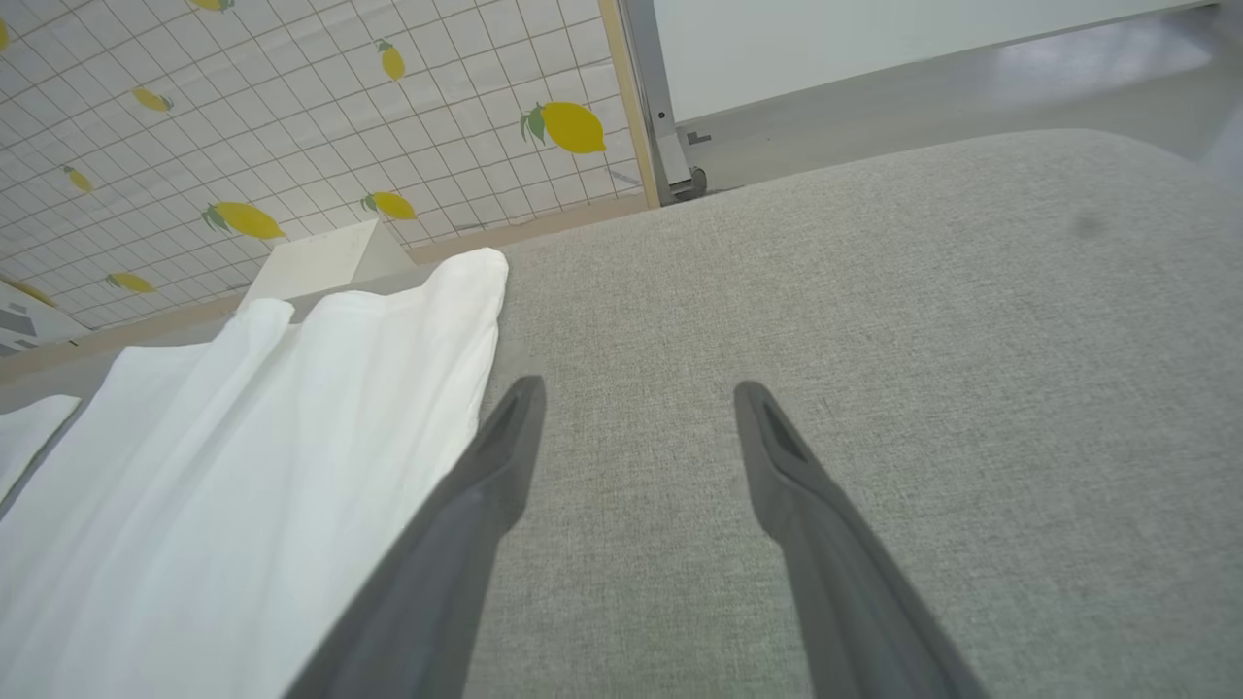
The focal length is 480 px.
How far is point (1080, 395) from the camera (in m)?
0.162
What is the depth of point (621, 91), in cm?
63.8
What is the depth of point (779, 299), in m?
0.215
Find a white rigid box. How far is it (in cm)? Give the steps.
Location: (321, 262)
Edges: (255, 278), (397, 242)
Apparent span = √((397 − 255)² + (278 − 242)²) = 146 px
Real span ≈ 23.7 cm
Distance = focal length × real span / apparent span = 480 × 23.7 / 146 = 77.9 cm
